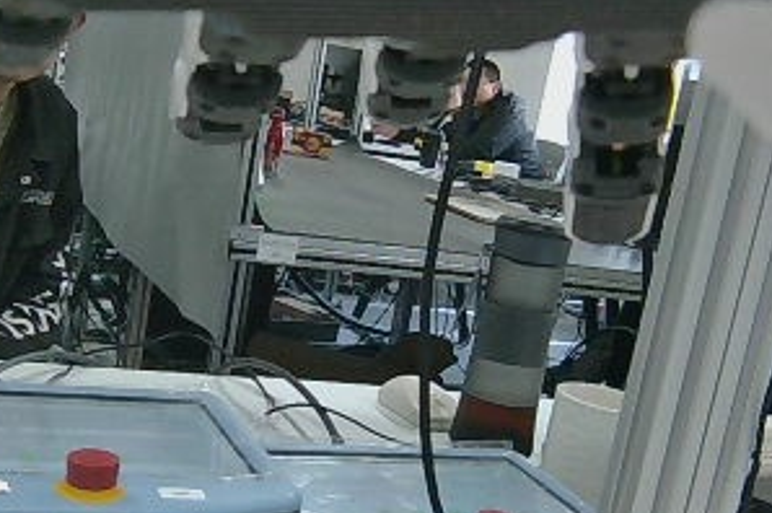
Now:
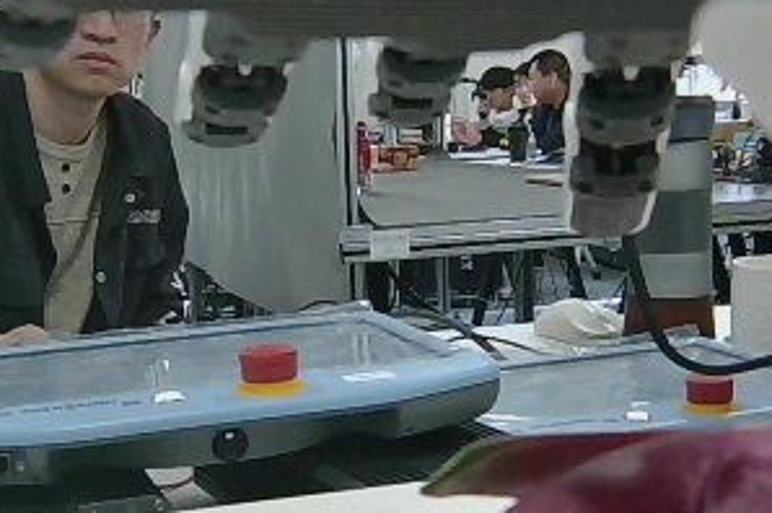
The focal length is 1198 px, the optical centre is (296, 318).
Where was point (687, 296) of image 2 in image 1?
[513, 405]
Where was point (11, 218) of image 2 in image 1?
out of view
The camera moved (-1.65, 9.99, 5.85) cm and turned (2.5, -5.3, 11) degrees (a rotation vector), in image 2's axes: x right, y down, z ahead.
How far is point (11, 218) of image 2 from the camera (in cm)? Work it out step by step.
Match in image 1: out of view, so can't triangulate
Depth ≈ 142.7 cm
